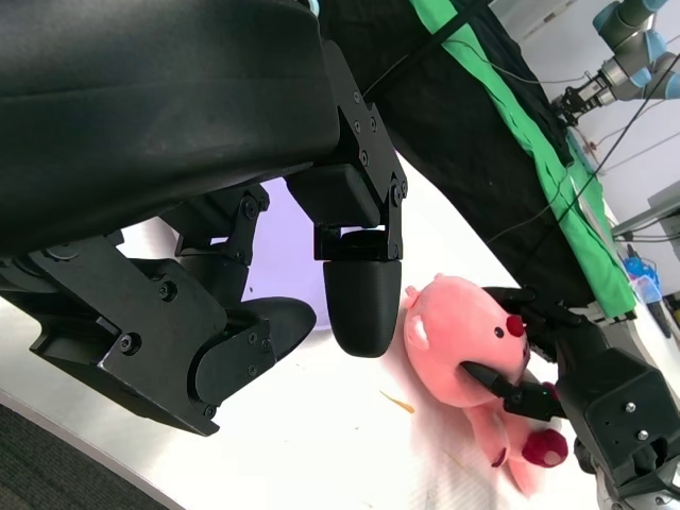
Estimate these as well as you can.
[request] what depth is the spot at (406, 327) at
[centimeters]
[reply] 37.2 centimeters.
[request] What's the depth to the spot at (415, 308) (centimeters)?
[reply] 37.2 centimeters.
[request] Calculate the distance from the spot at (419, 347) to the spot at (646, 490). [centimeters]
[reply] 17.6 centimeters.
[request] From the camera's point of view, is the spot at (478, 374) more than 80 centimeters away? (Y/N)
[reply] N.
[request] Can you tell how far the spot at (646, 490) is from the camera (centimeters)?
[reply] 27.2 centimeters.
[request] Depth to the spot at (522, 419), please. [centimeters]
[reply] 36.4 centimeters.
